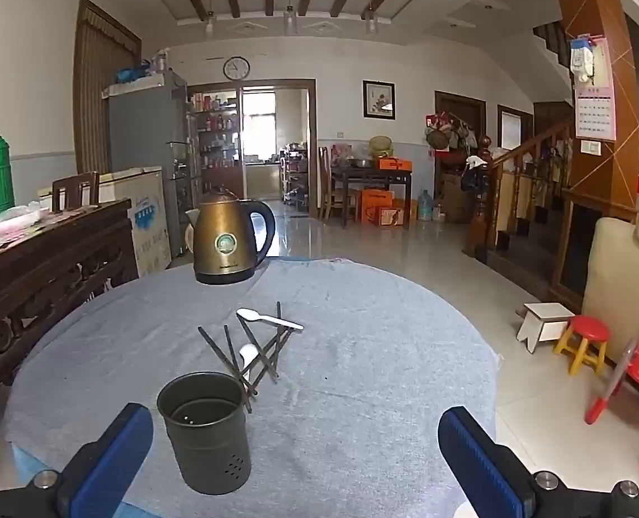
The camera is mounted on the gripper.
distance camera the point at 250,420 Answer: about 1.2ft
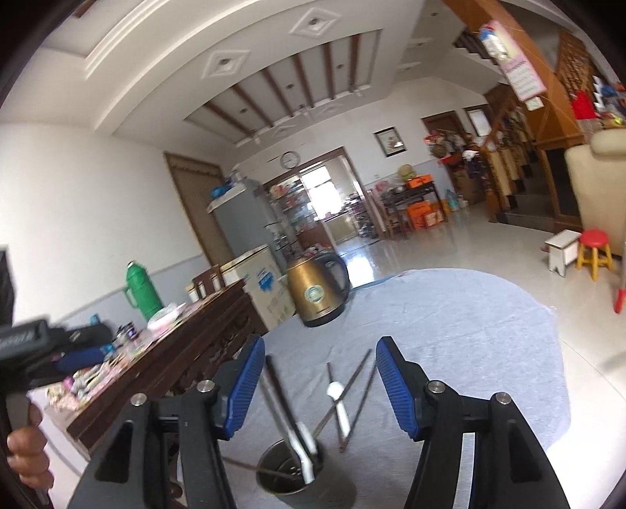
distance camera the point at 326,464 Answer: about 0.6ft
